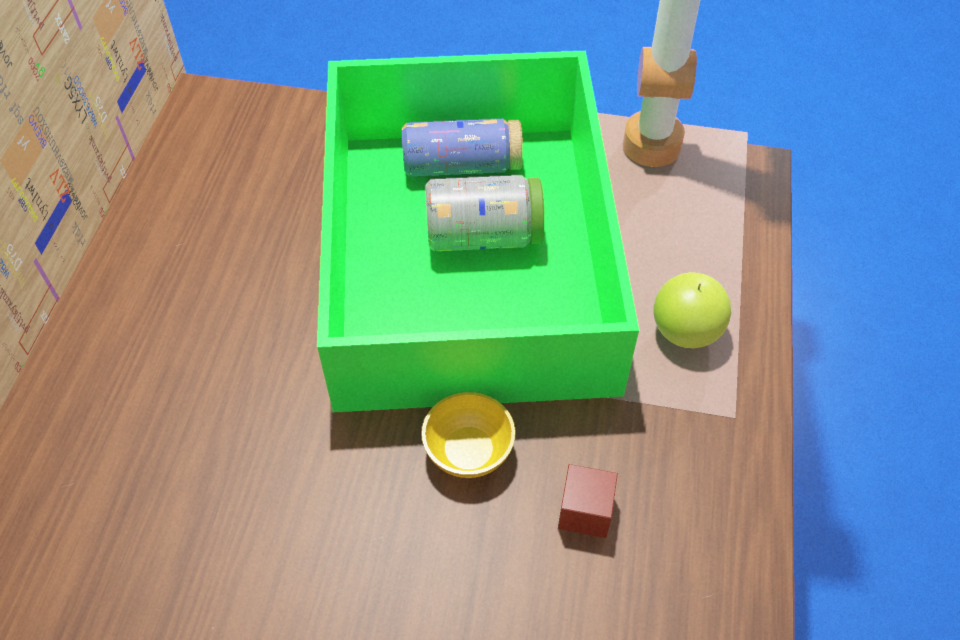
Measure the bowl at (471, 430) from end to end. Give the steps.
True span ≈ 8.7 cm
Opposite edges: (437, 465), (499, 403)
Apparent span = √((499 - 437)² + (465 - 403)²) = 88 px
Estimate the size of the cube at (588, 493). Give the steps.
True span ≈ 6.1 cm
Opposite edges: (582, 533), (593, 469)
Apparent span = √((593 - 582)² + (533 - 469)²) = 65 px
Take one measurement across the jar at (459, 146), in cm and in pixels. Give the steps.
True span ≈ 13.9 cm
Opposite edges: (403, 149), (522, 144)
Apparent span = √((522 - 403)² + (149 - 144)²) = 119 px
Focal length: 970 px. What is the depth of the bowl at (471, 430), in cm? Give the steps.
Distance from the camera = focal length · true span / apparent span = 970 · 8.7 / 88 = 95.9 cm
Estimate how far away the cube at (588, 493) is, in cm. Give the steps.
Distance from the camera = focal length · true span / apparent span = 970 · 6.1 / 65 = 91.0 cm
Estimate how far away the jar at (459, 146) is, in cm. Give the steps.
Distance from the camera = focal length · true span / apparent span = 970 · 13.9 / 119 = 113.3 cm
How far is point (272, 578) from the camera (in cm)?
89.5
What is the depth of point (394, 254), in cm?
111.3
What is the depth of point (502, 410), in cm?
95.9
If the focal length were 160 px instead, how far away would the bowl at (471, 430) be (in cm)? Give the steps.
Distance from the camera = focal length · true span / apparent span = 160 · 8.7 / 88 = 15.8 cm
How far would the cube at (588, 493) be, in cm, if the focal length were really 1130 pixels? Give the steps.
Distance from the camera = focal length · true span / apparent span = 1130 · 6.1 / 65 = 106.0 cm
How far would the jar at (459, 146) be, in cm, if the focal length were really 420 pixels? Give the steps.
Distance from the camera = focal length · true span / apparent span = 420 · 13.9 / 119 = 49.1 cm
